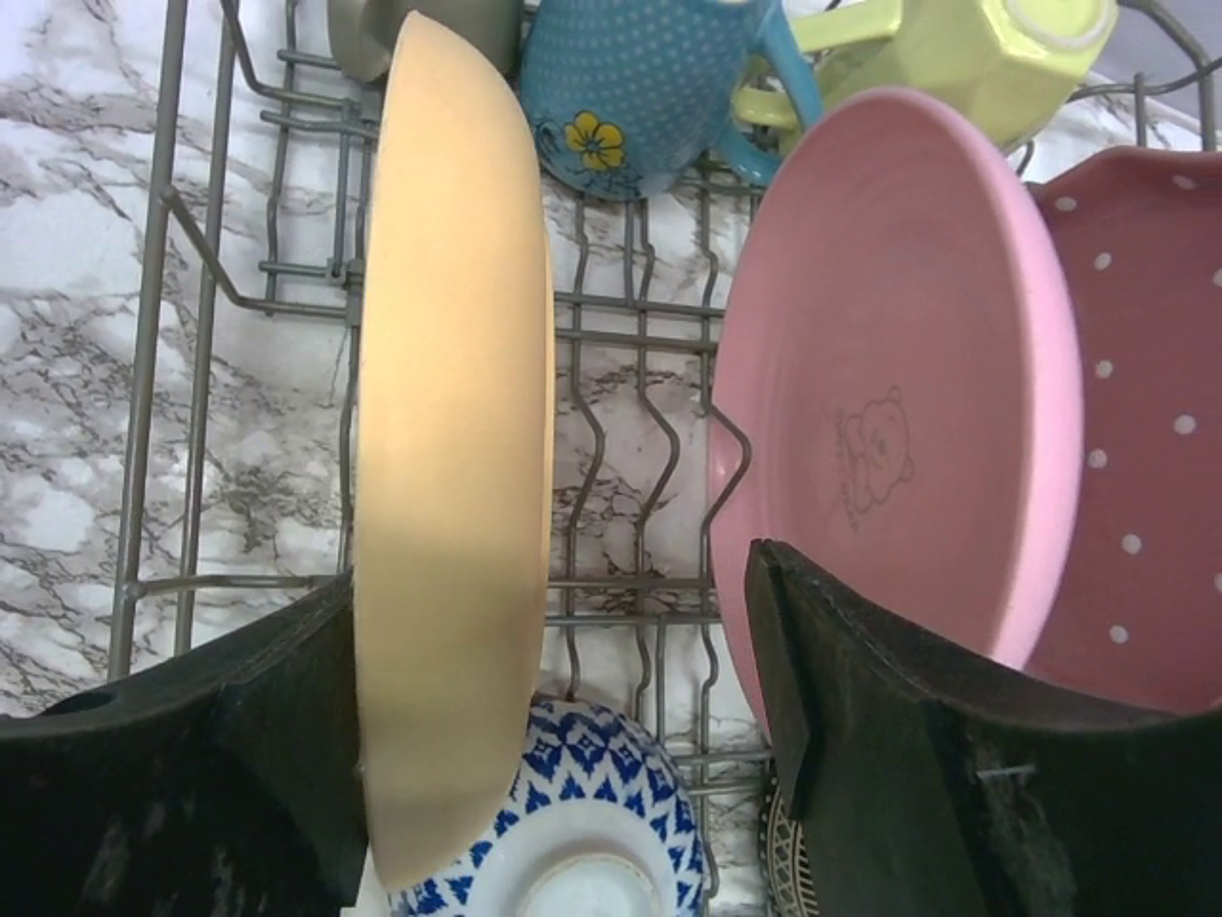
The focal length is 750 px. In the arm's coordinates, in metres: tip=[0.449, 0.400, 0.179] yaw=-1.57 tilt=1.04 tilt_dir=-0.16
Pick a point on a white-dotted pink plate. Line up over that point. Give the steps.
White-dotted pink plate: pixel (1135, 214)
Spot straight below the gripper: (505, 571)
Error right in the image: about 0.198 m
Error up in the image: about 0.115 m
Image right, in the arm's axes = (cos(yaw), sin(yaw)) = (cos(-1.57), sin(-1.57)) = (0.001, -1.000)
Image up, in the arm's axes = (-sin(yaw), cos(yaw)) = (1.000, 0.001)
Move = error right * image right + error up * image up = 0.198 * (0.001, -1.000) + 0.115 * (1.000, 0.001) = (0.115, -0.198) m
New position = tip + move = (0.449, 0.400) + (0.115, -0.198) = (0.564, 0.202) m
Distance to move = sqrt(0.115^2 + (-0.198)^2) = 0.229 m
Lined up before moving (within 0.02 m)? 0.229 >= 0.02, so no
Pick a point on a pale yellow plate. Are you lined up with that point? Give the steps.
Pale yellow plate: pixel (455, 323)
Spot straight below the gripper: (505, 571)
Error right in the image: about -0.028 m
Error up in the image: about 0.031 m
Image right, in the arm's axes = (cos(yaw), sin(yaw)) = (cos(-1.57), sin(-1.57)) = (0.001, -1.000)
Image up, in the arm's axes = (-sin(yaw), cos(yaw)) = (1.000, 0.001)
Move = error right * image right + error up * image up = -0.028 * (0.001, -1.000) + 0.031 * (1.000, 0.001) = (0.031, 0.028) m
New position = tip + move = (0.449, 0.400) + (0.031, 0.028) = (0.480, 0.428) m
Distance to move = sqrt(0.031^2 + 0.028^2) = 0.042 m
Lined up (within 0.02 m)? 0.042 >= 0.02, so no
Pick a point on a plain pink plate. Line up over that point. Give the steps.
Plain pink plate: pixel (898, 377)
Spot straight below the gripper: (505, 571)
Error right in the image: about 0.105 m
Error up in the image: about 0.055 m
Image right, in the arm's axes = (cos(yaw), sin(yaw)) = (cos(-1.57), sin(-1.57)) = (0.001, -1.000)
Image up, in the arm's axes = (-sin(yaw), cos(yaw)) = (1.000, 0.001)
Move = error right * image right + error up * image up = 0.105 * (0.001, -1.000) + 0.055 * (1.000, 0.001) = (0.055, -0.105) m
New position = tip + move = (0.449, 0.400) + (0.055, -0.105) = (0.504, 0.295) m
Distance to move = sqrt(0.055^2 + (-0.105)^2) = 0.119 m
Lined up before moving (within 0.02 m)? 0.119 >= 0.02, so no
